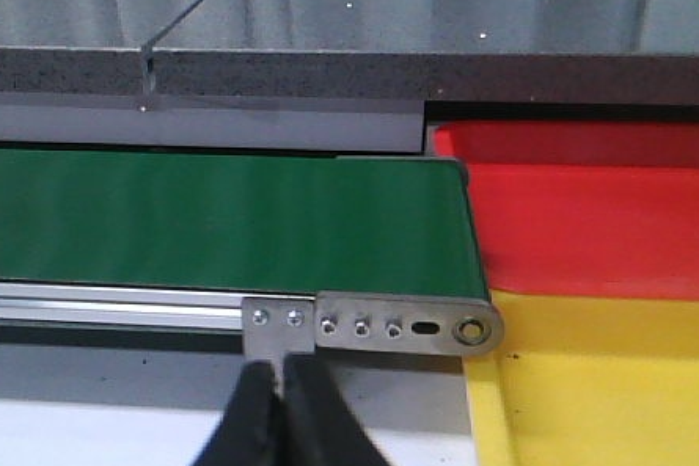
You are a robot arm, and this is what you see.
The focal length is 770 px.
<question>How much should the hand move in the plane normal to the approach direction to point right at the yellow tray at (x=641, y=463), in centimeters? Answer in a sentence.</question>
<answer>The gripper should go 15.4 centimeters to the right and 15.1 centimeters down.</answer>
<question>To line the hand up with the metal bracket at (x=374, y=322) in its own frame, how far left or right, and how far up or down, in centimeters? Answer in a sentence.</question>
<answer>Move the gripper 4.0 centimeters to the right and 9.6 centimeters down.</answer>
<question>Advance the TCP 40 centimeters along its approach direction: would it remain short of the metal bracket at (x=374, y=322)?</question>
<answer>Nope.</answer>
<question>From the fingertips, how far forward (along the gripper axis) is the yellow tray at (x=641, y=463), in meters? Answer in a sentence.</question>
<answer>Counting only the direction the gripper points, the yellow tray at (x=641, y=463) is ahead of the jaw tips by 0.180 meters.</answer>
